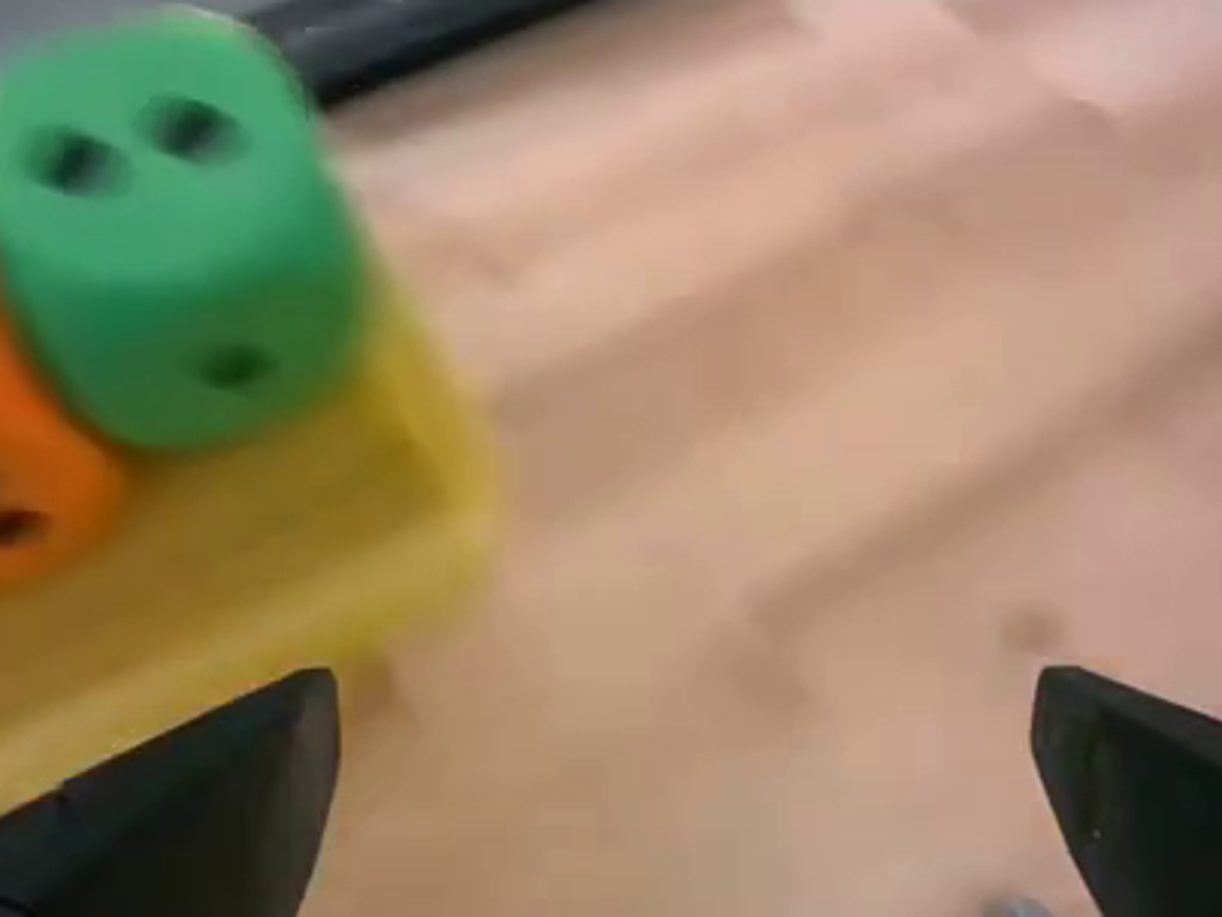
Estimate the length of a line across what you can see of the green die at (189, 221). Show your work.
Physical size ≈ 7.7 cm
Edges: (3, 294), (324, 169)
Apparent size = sqrt((324 - 3)^2 + (294 - 169)^2) = 344 px
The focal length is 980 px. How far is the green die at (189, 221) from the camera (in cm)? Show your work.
Depth = focal length * physical size / apparent size = 980 * 7.7 / 344 = 21.9 cm
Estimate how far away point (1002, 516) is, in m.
0.29
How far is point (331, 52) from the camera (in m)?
0.34
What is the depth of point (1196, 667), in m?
0.28
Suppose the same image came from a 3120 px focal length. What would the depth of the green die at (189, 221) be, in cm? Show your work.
Depth = focal length * physical size / apparent size = 3120 * 7.7 / 344 = 69.8 cm
